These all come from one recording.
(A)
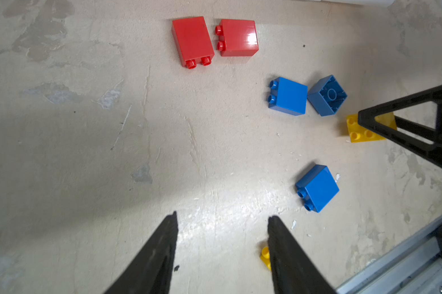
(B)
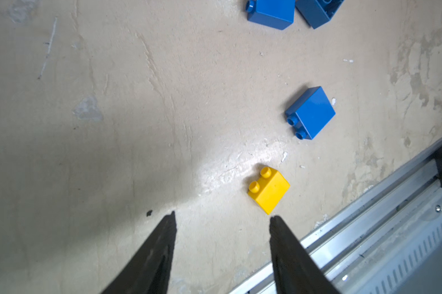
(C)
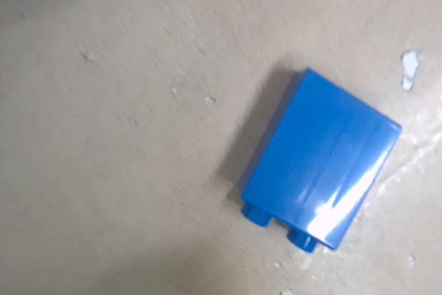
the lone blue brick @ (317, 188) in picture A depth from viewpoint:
20.7 cm
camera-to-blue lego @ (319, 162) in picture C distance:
11.2 cm
